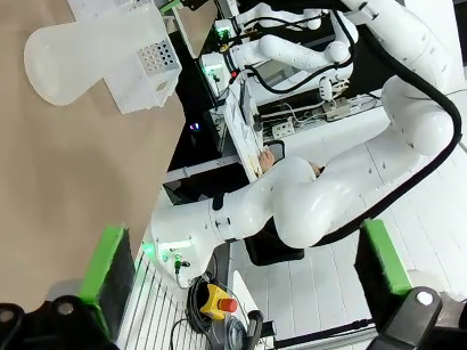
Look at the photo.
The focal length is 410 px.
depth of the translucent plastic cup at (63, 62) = 454 millimetres
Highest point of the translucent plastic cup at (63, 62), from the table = 164 millimetres
